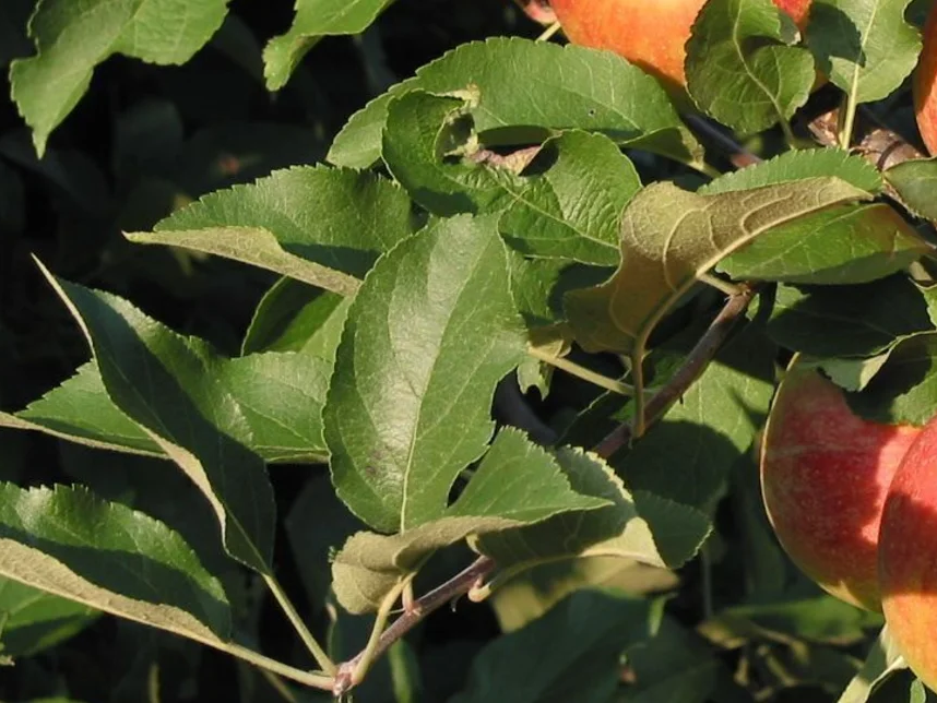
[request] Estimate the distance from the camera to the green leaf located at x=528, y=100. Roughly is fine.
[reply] 63 cm
